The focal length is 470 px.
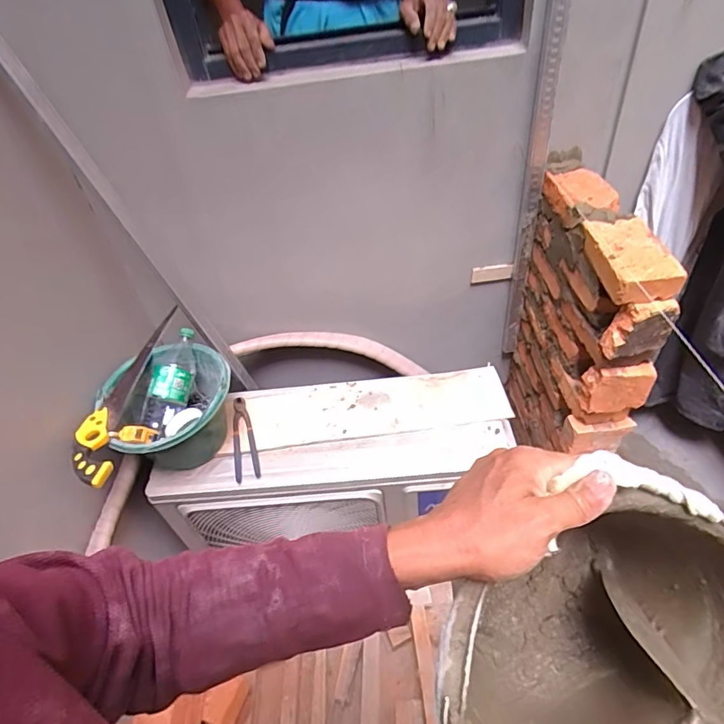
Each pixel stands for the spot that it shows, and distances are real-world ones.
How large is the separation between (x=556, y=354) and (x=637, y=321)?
11.15 inches

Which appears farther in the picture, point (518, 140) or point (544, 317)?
point (544, 317)

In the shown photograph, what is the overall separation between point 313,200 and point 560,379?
680 mm

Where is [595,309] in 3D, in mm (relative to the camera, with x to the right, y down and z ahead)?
(419, -94, 843)

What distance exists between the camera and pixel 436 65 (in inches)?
35.96

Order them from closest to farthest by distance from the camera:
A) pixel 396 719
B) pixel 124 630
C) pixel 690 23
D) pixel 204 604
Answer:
pixel 124 630 → pixel 204 604 → pixel 690 23 → pixel 396 719

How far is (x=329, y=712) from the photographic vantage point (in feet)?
3.585

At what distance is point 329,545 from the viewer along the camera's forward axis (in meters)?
0.302

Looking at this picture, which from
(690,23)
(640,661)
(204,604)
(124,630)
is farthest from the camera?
(690,23)

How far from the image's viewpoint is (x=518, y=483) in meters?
0.287

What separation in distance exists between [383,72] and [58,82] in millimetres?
558

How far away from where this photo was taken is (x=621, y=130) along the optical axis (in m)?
0.985

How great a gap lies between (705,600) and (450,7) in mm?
1016

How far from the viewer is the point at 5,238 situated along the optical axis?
686 mm

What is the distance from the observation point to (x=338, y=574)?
29.0 cm

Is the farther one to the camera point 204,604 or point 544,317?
point 544,317

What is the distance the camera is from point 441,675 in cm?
30.0

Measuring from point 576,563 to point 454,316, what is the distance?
0.894 metres

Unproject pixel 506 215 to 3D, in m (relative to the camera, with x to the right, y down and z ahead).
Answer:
(0.335, -0.338, 1.086)

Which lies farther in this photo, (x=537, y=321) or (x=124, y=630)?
(x=537, y=321)

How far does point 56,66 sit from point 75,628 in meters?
0.812

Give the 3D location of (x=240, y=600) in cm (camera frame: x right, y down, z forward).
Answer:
(-7.6, 15.0, 29.5)

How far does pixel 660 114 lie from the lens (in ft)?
3.149
